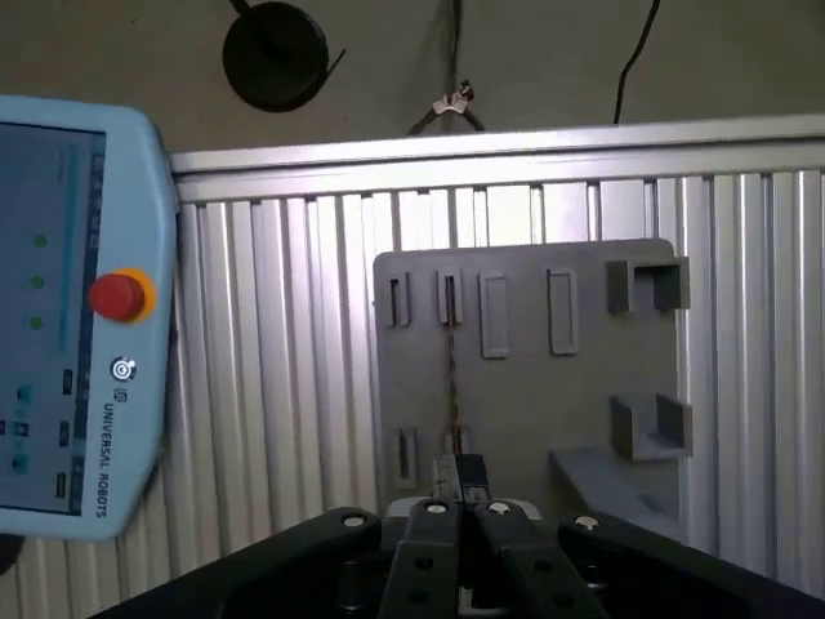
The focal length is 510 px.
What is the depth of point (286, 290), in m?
0.366
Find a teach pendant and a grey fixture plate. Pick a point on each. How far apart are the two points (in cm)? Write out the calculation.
Teach pendant: pixel (79, 310), depth ≈ 34.0 cm
Grey fixture plate: pixel (542, 387), depth ≈ 35.4 cm
Gap across the image ≈ 31.9 cm
Depth gap = 35.4 - 34.0 = 1.4 cm
Total distance = sqrt(gap across the image^2 + depth gap^2) = sqrt(31.9^2 + 1.4^2) = 31.9 cm
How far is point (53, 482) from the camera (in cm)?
34.8
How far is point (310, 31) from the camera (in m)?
1.121
